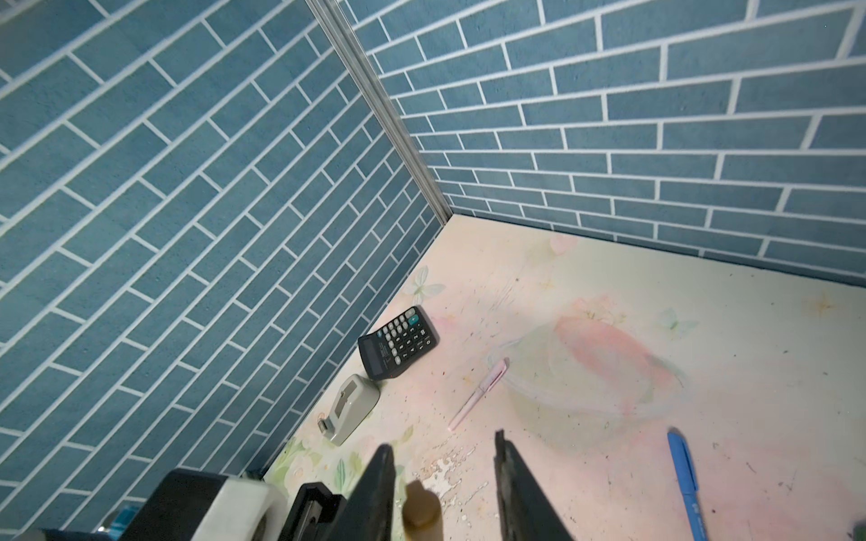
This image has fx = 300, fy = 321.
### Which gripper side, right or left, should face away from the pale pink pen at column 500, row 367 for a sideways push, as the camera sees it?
left

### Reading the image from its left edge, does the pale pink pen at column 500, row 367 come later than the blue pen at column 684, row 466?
no

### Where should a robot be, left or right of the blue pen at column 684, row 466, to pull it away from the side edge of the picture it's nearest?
left

